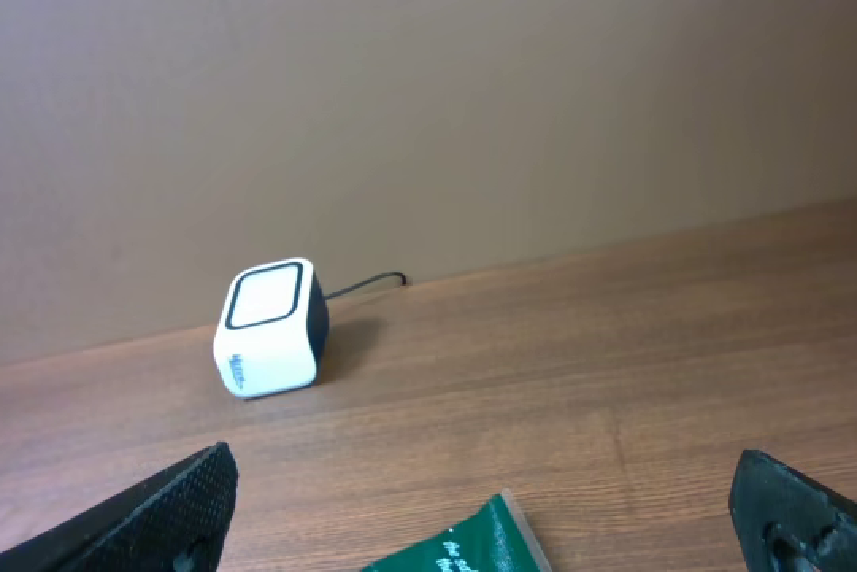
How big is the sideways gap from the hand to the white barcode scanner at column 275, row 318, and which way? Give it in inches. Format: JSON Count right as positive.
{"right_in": -7.6}
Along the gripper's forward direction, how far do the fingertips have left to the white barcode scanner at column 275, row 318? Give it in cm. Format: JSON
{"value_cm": 34.3}
